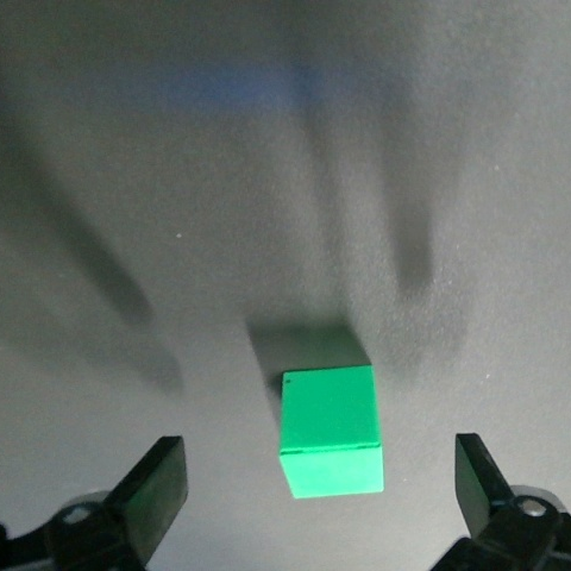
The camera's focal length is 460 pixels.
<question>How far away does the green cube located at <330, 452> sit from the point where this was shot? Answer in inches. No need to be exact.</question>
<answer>The depth is 6 in.</answer>
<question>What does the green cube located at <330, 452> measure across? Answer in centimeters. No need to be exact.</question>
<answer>The green cube located at <330, 452>: about 3 cm.</answer>
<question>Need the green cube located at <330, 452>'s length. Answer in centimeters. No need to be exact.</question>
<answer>I make the green cube located at <330, 452> about 5 cm.</answer>
